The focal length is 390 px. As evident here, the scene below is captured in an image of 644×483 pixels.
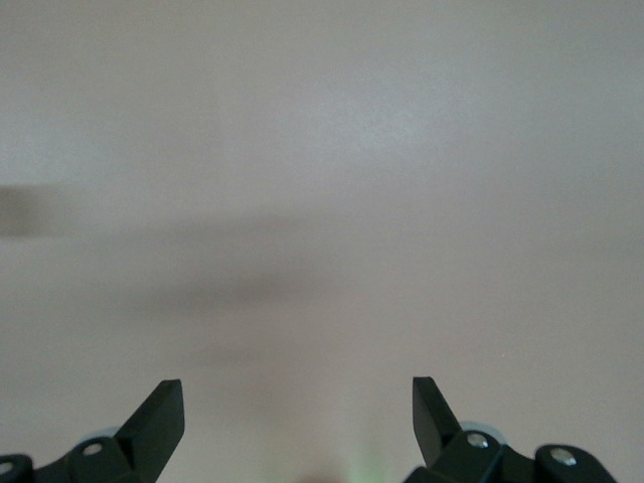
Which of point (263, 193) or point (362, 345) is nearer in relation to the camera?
point (263, 193)

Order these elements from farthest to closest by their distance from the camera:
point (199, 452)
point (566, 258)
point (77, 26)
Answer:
point (199, 452)
point (566, 258)
point (77, 26)

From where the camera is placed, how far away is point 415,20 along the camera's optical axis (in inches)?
21.48

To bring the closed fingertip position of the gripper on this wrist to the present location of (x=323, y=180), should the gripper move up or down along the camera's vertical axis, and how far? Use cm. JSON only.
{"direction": "up", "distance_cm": 15.4}

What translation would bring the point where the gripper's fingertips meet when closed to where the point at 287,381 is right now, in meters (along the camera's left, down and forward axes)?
(0.052, 0.175, 0.493)

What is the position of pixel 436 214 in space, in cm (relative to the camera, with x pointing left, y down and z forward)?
(-17.3, -4.4, 60.4)

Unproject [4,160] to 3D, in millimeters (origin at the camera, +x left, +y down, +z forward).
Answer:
(475, -123, 572)

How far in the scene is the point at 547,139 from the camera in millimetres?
583

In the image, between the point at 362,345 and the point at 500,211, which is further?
the point at 362,345

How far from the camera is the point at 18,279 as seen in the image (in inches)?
23.99

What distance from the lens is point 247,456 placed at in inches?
26.95

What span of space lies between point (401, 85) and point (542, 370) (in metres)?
0.529

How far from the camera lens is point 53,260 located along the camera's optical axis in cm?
60.5

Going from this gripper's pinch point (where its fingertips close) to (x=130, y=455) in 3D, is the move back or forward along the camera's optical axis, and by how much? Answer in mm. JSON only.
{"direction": "back", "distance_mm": 51}

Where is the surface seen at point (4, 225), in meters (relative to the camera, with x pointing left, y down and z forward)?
(0.491, -0.026, 0.592)

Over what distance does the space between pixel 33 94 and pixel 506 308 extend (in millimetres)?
791

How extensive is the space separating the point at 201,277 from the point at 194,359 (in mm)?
144

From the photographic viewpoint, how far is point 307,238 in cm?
60.7

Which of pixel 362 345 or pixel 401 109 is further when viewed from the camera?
pixel 362 345

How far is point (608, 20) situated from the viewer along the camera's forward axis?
55.0 centimetres

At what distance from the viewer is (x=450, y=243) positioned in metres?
0.613

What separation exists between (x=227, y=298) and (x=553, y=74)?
597 mm

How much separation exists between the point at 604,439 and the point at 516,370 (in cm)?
22.0

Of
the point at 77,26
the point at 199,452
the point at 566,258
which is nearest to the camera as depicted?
the point at 77,26

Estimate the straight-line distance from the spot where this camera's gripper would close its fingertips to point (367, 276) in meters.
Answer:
0.465

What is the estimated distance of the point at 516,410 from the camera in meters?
0.677

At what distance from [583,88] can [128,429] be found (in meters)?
0.693
